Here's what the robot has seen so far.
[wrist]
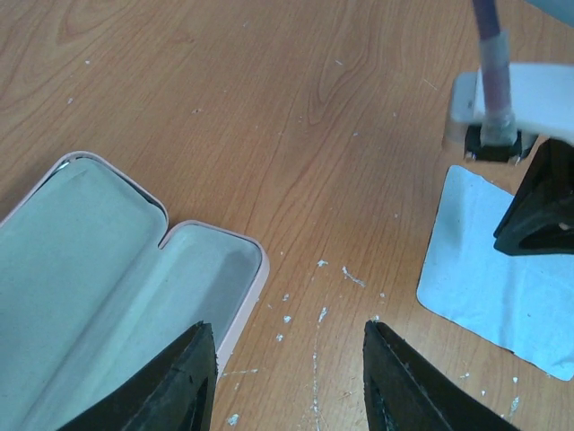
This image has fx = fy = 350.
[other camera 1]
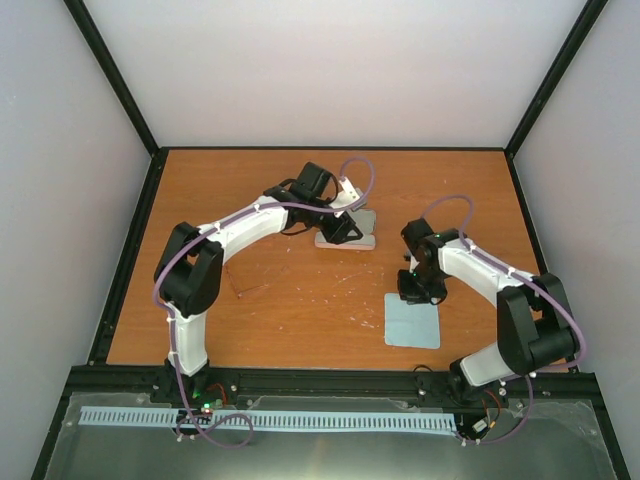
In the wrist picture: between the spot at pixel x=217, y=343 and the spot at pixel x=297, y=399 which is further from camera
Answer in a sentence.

As for the spot at pixel x=217, y=343 and the spot at pixel x=297, y=399, the farther away is the spot at pixel x=297, y=399.

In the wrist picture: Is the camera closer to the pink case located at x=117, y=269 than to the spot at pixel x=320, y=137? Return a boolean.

true

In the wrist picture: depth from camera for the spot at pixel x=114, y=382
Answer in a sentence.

The spot at pixel x=114, y=382 sits 0.190 meters from the camera.

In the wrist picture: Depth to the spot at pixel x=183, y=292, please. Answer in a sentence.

The z-distance from the camera to the spot at pixel x=183, y=292 is 0.205 meters.

